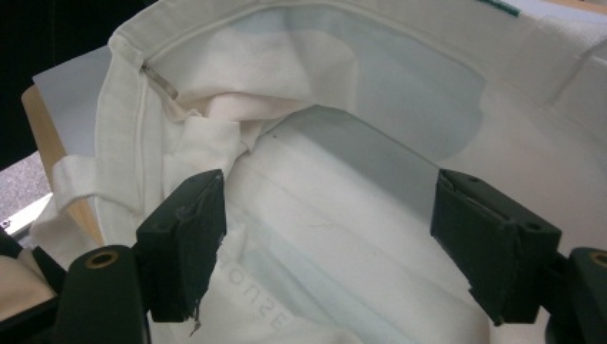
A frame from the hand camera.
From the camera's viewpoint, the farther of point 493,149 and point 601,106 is point 493,149.
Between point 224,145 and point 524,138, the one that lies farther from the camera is point 224,145.
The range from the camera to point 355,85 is 242 mm.
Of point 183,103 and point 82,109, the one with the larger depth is point 82,109.
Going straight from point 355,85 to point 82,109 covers 319 mm.
